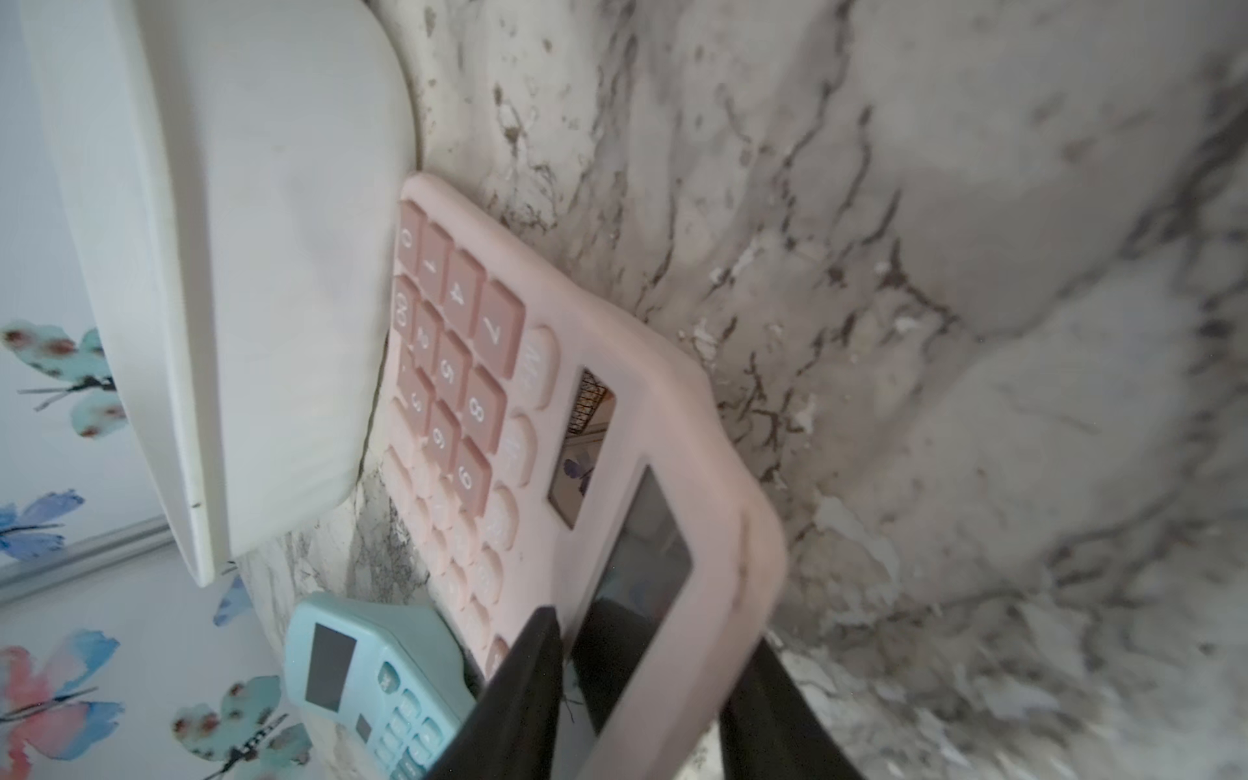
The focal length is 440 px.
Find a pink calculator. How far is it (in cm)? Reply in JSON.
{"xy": [574, 489], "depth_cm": 8.8}
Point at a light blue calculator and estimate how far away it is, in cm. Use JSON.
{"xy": [374, 662], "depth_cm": 18.6}
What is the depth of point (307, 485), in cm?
18.8
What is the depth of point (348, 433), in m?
0.188
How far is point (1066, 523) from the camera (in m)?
0.065
